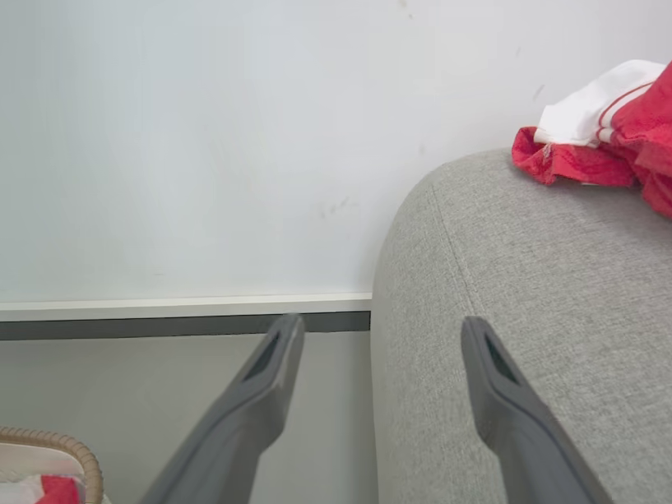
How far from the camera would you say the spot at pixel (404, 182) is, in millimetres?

Around 481 millimetres.

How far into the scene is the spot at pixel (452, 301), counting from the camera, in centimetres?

Approximately 20.0 centimetres.

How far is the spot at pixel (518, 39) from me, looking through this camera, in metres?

Its depth is about 0.393 metres.

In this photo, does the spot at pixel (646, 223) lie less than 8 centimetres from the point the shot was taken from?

no

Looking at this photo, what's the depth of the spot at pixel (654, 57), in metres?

It's roughly 0.390 metres from the lens.

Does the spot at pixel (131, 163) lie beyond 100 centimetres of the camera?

no

